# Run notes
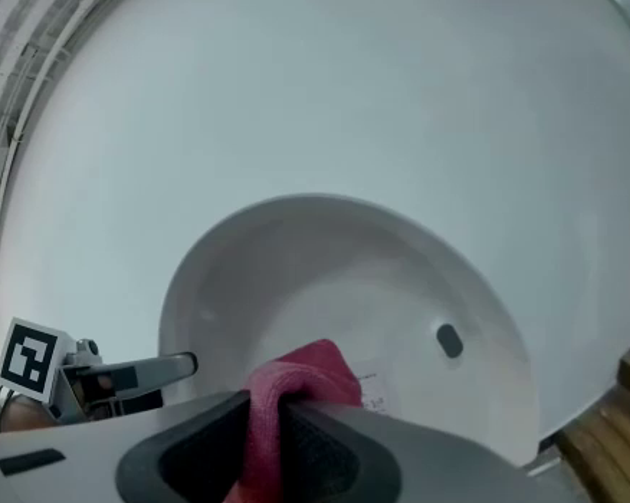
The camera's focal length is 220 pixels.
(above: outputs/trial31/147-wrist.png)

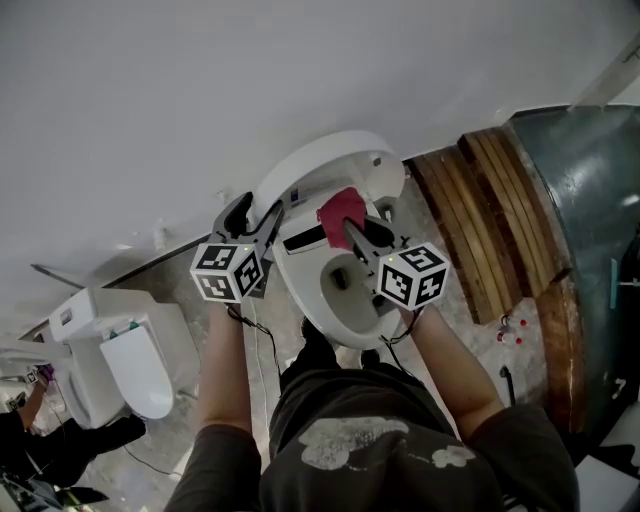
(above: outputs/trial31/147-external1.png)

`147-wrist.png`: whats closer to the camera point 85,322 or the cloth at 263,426 the cloth at 263,426
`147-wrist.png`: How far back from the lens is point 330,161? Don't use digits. four hundred fifty-eight millimetres
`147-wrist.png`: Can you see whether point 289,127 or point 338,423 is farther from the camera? point 289,127
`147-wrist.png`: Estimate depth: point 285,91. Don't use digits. four hundred fifty-nine millimetres
